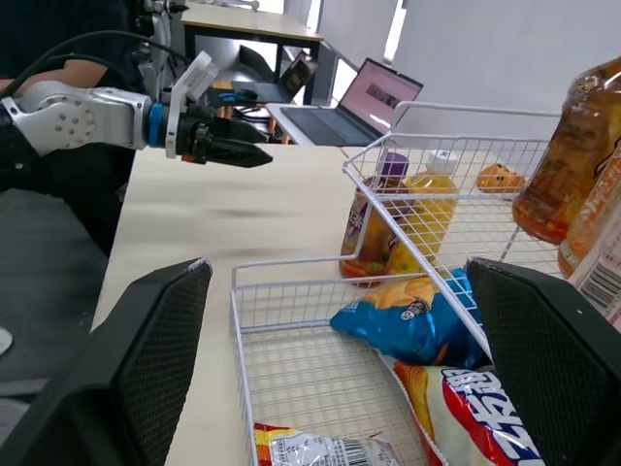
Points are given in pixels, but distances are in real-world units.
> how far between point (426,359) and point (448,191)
About 7.8 in.
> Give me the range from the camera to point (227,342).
13.8 in from the camera.
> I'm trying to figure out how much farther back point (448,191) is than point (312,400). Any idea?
The gap is 3.7 in.
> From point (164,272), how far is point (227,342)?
11.3 in or so.
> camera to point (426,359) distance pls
Close to 10.9 in.
